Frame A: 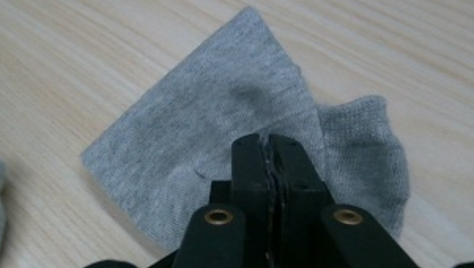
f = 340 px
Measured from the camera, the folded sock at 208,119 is 10.2 cm away.
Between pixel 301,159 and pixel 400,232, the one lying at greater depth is pixel 400,232.
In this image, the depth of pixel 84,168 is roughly 12.2 cm.
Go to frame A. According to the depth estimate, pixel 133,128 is 9.9 cm from the camera.
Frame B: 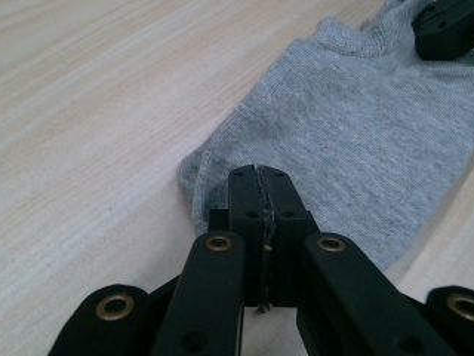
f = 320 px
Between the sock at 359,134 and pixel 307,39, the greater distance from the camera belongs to pixel 307,39.
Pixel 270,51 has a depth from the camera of 16.1 cm.
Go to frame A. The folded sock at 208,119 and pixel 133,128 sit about 2.2 cm from each other.
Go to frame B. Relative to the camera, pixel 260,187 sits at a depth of 9.3 cm.
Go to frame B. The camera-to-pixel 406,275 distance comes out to 10.6 cm.
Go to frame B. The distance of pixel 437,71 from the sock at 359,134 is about 6.2 cm.
